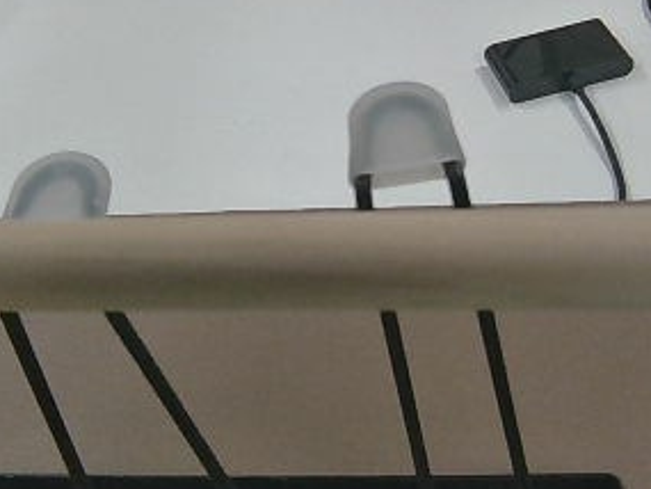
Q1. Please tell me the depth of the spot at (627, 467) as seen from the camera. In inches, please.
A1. 12.5 in

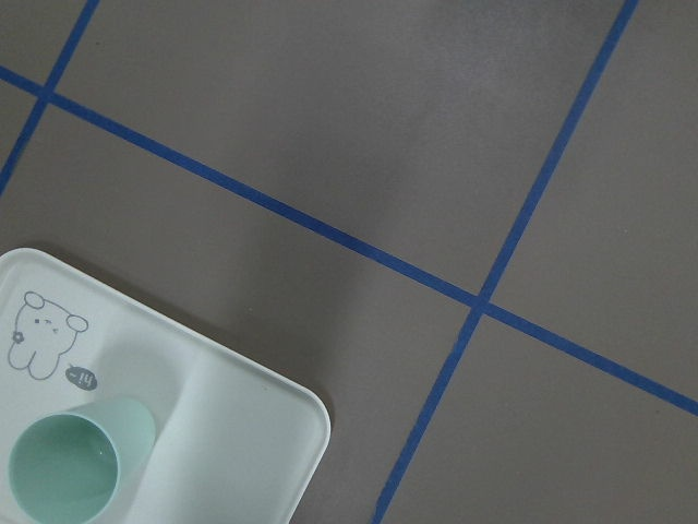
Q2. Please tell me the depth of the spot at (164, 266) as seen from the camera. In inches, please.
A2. 16.5 in

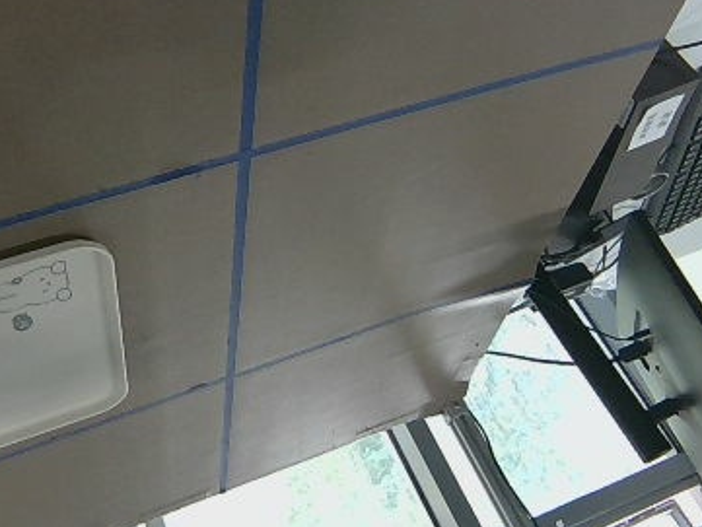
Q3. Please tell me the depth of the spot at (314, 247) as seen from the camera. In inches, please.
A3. 33.7 in

